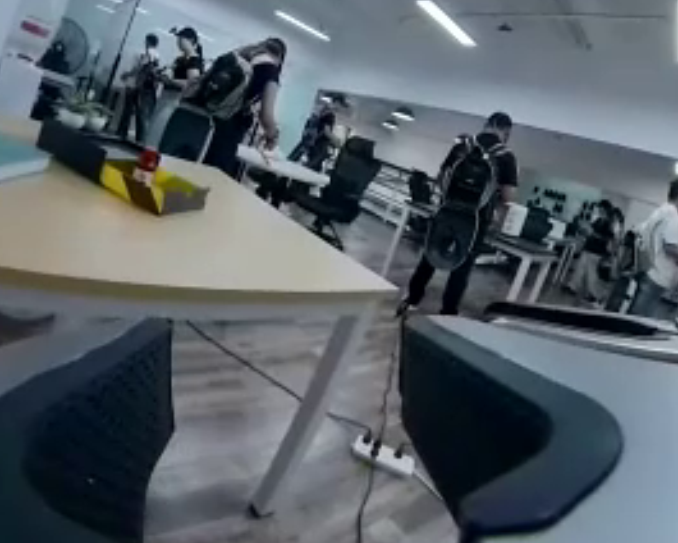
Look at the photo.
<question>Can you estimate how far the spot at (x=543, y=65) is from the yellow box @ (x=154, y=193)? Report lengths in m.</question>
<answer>The spot at (x=543, y=65) lies at a distance from the yellow box @ (x=154, y=193) of about 6.06 m.</answer>
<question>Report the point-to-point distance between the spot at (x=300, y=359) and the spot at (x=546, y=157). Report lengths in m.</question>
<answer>Between the spot at (x=300, y=359) and the spot at (x=546, y=157), the distance is 5.16 m.</answer>
